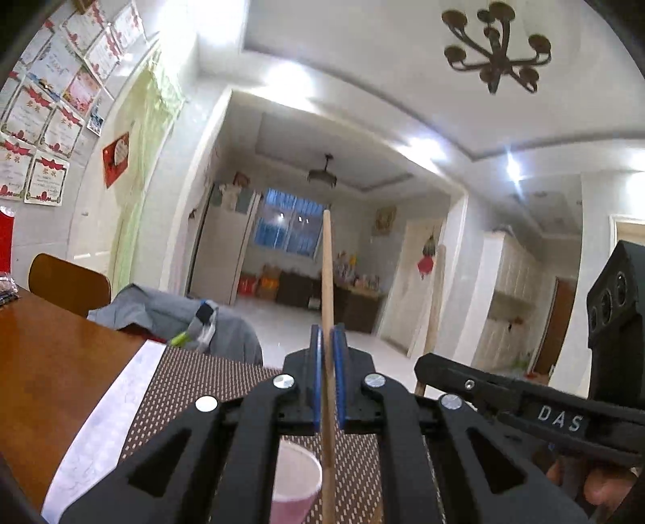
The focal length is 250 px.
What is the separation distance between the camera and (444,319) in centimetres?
279.3

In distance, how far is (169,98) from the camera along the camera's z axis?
1293mm

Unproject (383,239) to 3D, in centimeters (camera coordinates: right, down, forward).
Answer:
(105.5, -55.4, 439.0)

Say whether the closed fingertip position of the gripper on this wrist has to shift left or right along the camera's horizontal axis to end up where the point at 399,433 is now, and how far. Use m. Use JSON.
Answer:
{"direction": "right", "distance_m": 0.019}

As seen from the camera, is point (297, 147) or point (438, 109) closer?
point (438, 109)

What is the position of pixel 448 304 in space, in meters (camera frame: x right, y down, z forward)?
(1.541, 0.436, 2.794)

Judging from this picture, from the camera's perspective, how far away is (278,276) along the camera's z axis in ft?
15.117

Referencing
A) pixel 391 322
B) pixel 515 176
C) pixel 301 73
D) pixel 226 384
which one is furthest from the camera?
pixel 391 322

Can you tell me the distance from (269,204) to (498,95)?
4064 millimetres

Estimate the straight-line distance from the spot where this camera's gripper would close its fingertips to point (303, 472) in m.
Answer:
0.165

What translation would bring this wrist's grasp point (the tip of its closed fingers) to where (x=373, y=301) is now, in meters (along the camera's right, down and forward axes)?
(0.774, 0.472, 3.751)

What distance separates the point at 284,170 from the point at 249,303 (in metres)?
2.557

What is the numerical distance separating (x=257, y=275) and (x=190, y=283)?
1.492m

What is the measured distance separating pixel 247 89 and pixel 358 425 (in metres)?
2.624

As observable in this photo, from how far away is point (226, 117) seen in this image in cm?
248.2

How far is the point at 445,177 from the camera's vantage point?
267.2cm

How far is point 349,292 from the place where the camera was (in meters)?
3.790

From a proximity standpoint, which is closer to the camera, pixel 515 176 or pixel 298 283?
pixel 515 176

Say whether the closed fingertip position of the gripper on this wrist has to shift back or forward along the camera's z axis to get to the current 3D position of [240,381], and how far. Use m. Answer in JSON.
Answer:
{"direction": "forward", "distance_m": 0.338}

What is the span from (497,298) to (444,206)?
153.2cm

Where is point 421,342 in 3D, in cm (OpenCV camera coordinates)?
(124.7, 93.5, 295.5)

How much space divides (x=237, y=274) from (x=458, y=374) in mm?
3638

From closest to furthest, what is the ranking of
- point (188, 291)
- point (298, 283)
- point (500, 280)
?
point (500, 280), point (188, 291), point (298, 283)

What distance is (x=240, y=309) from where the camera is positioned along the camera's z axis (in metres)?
3.408

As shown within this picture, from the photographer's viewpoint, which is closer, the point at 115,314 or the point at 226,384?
the point at 226,384

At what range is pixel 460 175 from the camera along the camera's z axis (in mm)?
2647

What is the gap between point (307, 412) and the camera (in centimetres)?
6.3
